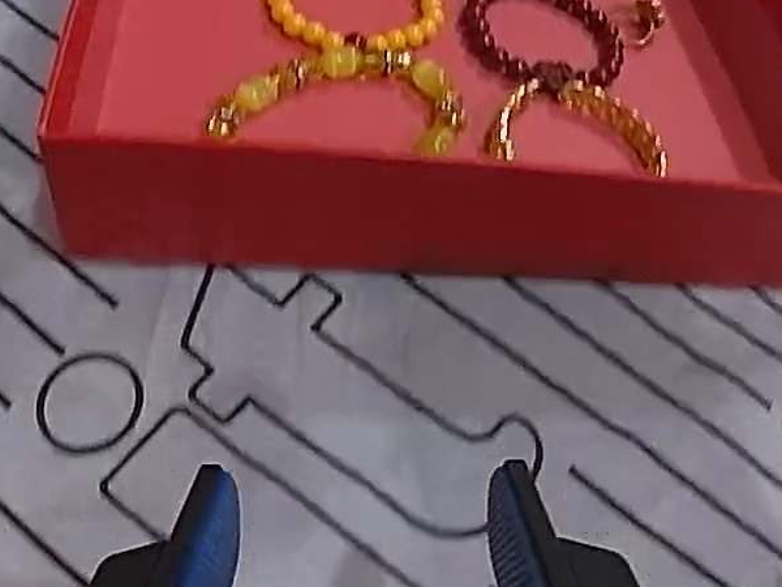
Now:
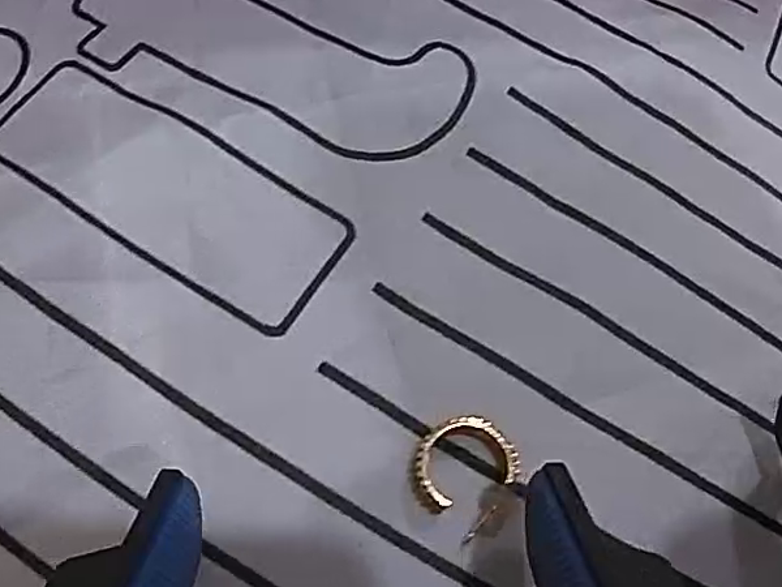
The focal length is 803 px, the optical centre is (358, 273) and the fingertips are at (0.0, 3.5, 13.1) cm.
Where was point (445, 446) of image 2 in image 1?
out of view
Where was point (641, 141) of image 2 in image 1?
[674, 513]
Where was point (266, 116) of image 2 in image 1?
[360, 490]
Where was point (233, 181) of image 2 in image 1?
[332, 552]
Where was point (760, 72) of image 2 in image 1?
[781, 430]
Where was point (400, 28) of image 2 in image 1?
[481, 398]
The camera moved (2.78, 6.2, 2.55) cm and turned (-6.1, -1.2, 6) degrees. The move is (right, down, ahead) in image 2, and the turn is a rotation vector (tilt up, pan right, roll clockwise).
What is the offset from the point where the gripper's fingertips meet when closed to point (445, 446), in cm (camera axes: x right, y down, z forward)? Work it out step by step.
In image 1: out of view, so can't triangulate
Estimated depth ≈ 13.6 cm
Right of the camera = (x − centre x) × depth ÷ focal length = (445 − 358) × 13.6 ÷ 803 = 1.5 cm
Down from the camera = (y − centre y) × depth ÷ focal length = (446 − 273) × 13.6 ÷ 803 = 2.9 cm
From the fingertips = (right, down, depth) − fingertips = (1.5, 2.9, 13.6) − (0.0, 3.5, 13.1) = (1.5, -0.6, 0.5) cm
Between the fingers? maybe
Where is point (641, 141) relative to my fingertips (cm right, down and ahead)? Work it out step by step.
In image 1: (674, 513)
Lens distortion: too large to triangulate
Estimated depth ≈ 17.0 cm
Right of the camera ≈ 6.3 cm
Down from the camera ≈ -3.0 cm
From the fingertips = (right, down, depth) − fingertips = (6.3, -3.0, 17.0) − (0.0, 3.5, 13.1) = (6.3, -6.5, 3.9) cm
Between the fingers? no
